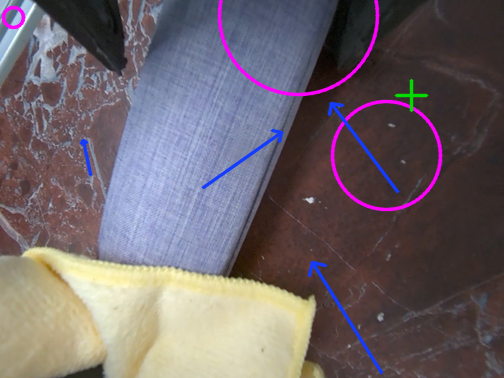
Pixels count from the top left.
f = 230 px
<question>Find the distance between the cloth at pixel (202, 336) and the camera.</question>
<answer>0.092 metres.</answer>
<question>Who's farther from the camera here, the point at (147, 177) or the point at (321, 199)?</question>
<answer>The point at (321, 199).</answer>
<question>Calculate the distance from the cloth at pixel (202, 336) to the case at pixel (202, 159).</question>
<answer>0.067 metres.</answer>
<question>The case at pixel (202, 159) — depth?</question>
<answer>0.082 metres.</answer>
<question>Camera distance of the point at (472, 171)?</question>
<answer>0.101 metres.</answer>
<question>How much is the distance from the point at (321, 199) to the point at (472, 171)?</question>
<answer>0.058 metres.</answer>
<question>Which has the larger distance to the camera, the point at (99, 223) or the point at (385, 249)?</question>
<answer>The point at (99, 223).</answer>
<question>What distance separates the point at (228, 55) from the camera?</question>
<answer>0.075 metres.</answer>
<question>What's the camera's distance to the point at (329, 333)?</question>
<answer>0.117 metres.</answer>
